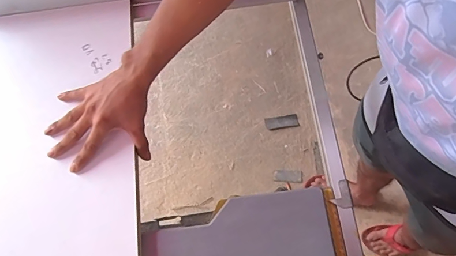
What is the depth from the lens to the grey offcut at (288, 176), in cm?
138.7
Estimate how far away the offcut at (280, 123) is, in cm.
146.1
